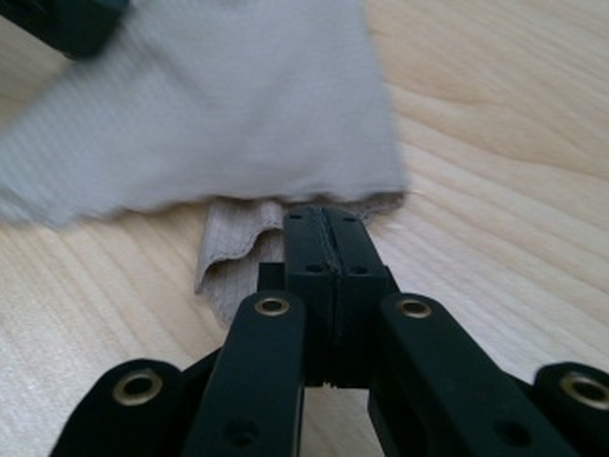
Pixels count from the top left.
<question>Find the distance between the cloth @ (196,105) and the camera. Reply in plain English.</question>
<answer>The cloth @ (196,105) sits 0.132 metres from the camera.</answer>
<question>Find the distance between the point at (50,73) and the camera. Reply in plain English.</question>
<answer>The point at (50,73) sits 0.144 metres from the camera.</answer>
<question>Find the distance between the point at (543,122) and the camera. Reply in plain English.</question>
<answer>The point at (543,122) sits 0.151 metres from the camera.</answer>
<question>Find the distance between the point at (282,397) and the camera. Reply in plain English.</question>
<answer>The point at (282,397) sits 0.051 metres from the camera.</answer>
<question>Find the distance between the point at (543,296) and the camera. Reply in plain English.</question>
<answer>The point at (543,296) sits 0.119 metres from the camera.</answer>
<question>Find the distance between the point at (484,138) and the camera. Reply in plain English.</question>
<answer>The point at (484,138) sits 0.146 metres from the camera.</answer>
